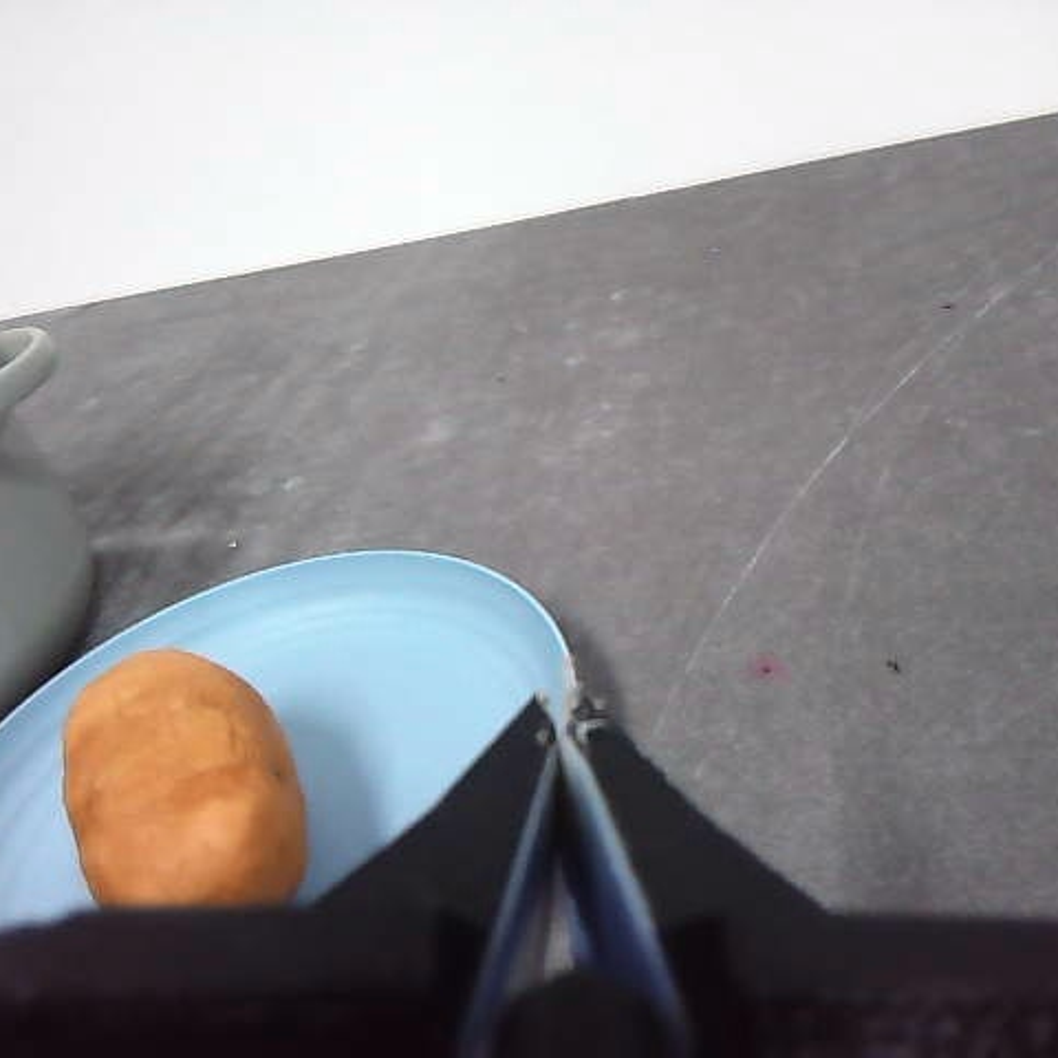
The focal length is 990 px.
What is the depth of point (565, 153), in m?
0.751
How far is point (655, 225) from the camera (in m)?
0.681
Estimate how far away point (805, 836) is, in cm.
25.4
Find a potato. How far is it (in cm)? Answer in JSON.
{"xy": [184, 803], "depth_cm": 23.8}
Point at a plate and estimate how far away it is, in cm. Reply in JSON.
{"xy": [395, 660], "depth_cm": 34.1}
